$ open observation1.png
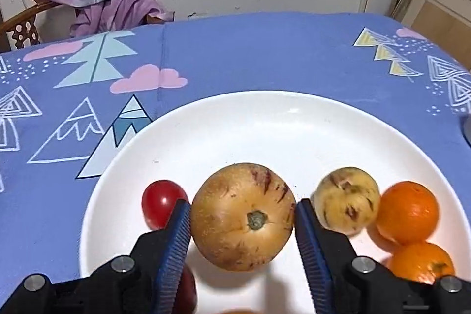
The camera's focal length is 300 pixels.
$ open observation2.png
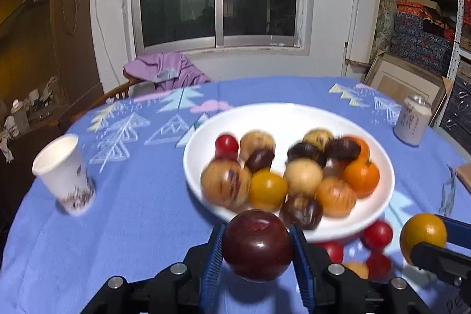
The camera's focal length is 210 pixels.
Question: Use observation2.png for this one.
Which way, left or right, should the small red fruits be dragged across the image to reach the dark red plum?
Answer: Left.

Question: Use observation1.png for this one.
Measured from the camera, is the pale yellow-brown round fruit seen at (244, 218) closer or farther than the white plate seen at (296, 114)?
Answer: Closer.

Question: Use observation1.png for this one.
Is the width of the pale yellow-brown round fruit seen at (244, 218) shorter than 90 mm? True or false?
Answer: True.

